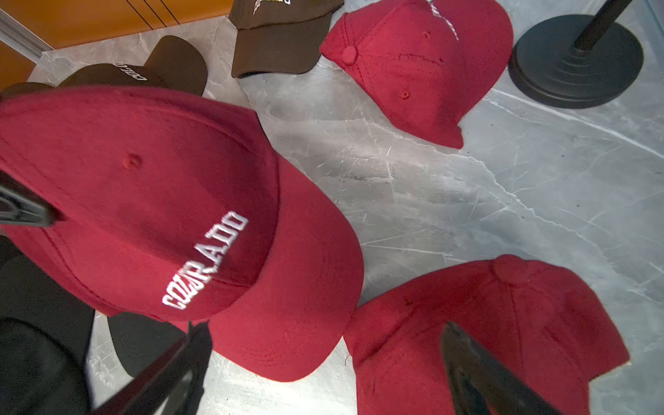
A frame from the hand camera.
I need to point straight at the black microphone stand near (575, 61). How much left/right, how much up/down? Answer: 26.5 cm to the right, 10.3 cm up
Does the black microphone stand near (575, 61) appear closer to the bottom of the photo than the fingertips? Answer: no
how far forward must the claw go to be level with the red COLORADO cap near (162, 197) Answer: 5.6 cm
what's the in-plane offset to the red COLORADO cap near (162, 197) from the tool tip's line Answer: 9.4 cm to the left, 3.1 cm up
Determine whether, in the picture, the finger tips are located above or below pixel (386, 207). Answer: below
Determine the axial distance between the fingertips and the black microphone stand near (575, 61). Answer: 22.4 cm
